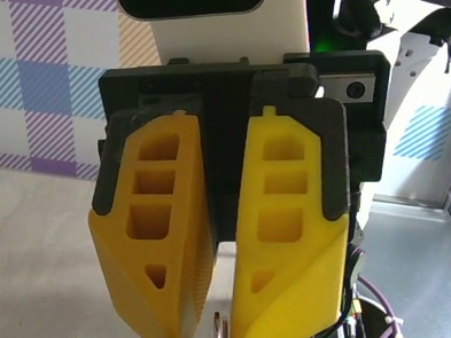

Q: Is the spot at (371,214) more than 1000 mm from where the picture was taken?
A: no
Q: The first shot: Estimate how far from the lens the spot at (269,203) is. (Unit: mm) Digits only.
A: 108
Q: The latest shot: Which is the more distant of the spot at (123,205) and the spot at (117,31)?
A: spot at (117,31)
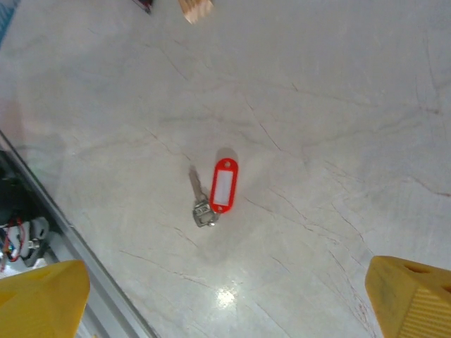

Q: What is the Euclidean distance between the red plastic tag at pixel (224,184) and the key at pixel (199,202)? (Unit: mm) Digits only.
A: 31
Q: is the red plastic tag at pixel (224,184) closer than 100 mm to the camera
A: no
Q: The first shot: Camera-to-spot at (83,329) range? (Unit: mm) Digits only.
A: 455
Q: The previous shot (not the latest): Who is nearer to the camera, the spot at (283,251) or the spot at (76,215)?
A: spot at (283,251)
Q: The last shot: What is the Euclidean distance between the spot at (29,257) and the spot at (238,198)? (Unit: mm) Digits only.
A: 299
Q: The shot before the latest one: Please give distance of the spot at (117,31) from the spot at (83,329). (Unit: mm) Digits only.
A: 458
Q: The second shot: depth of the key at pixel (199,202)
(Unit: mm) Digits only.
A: 255
